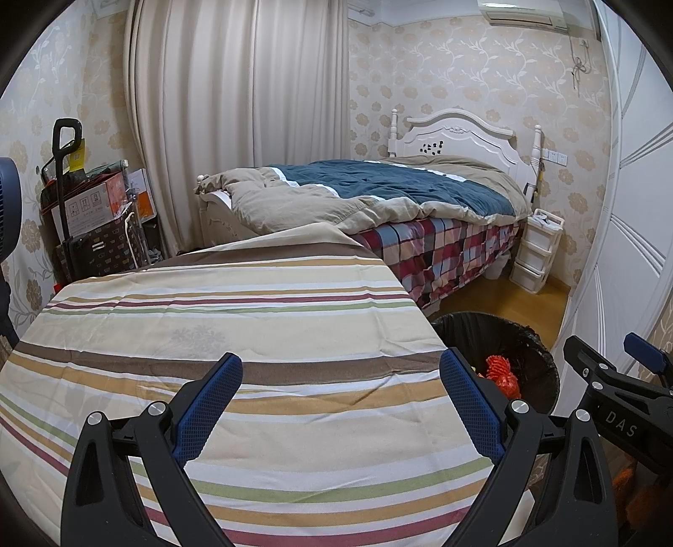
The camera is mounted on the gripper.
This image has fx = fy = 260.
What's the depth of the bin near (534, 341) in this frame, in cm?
Estimated at 37.2 centimetres.
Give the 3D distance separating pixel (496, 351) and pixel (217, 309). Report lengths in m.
Roughly 0.514 metres in a straight line.
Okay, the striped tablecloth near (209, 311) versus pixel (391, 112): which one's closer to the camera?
The striped tablecloth near (209, 311) sits closer.
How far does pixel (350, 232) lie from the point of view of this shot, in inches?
The camera is 24.4 inches from pixel (350, 232).
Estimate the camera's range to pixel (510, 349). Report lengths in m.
0.422 metres, roughly.
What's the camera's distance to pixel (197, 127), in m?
I'd say 1.476 metres.
